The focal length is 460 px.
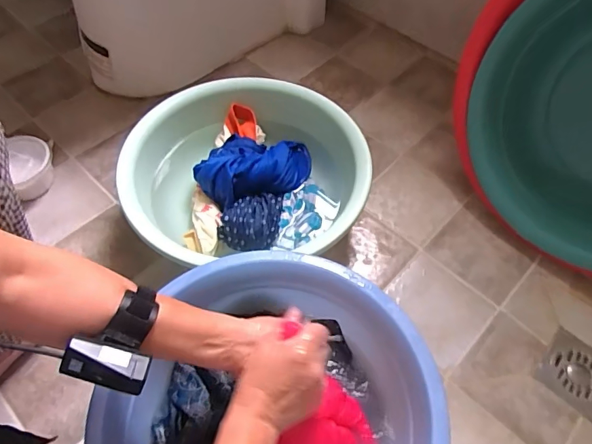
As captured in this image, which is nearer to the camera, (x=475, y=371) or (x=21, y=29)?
(x=475, y=371)

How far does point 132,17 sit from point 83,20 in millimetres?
90

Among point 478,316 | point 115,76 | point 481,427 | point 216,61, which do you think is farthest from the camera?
point 216,61

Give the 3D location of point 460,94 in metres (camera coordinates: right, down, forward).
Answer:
(0.302, -0.235, 0.842)

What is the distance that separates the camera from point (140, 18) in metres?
0.866

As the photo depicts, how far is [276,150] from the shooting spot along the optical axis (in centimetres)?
75.9

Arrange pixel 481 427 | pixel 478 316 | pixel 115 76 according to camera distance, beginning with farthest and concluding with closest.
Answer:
pixel 115 76
pixel 478 316
pixel 481 427

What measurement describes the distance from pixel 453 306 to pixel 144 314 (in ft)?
1.606

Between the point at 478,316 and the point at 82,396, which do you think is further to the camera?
the point at 478,316

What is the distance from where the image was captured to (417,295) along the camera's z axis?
73.5 cm

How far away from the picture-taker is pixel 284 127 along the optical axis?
2.760ft

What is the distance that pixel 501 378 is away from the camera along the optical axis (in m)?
0.656

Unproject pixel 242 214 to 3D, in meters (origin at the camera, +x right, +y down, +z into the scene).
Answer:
(-0.081, -0.011, 0.683)

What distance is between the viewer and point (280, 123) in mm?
838

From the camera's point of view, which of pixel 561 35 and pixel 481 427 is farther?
pixel 561 35

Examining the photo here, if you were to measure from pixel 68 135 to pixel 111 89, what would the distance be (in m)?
0.138

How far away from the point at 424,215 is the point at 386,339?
1.076ft

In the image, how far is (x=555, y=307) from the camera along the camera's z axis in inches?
28.47

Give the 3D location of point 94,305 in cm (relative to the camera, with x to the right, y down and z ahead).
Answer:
(-17.7, 7.4, 39.7)

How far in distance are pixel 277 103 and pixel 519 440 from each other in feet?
2.093

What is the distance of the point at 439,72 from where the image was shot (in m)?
1.035

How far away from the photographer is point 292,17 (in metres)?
1.064

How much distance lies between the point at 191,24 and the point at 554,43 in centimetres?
67.5
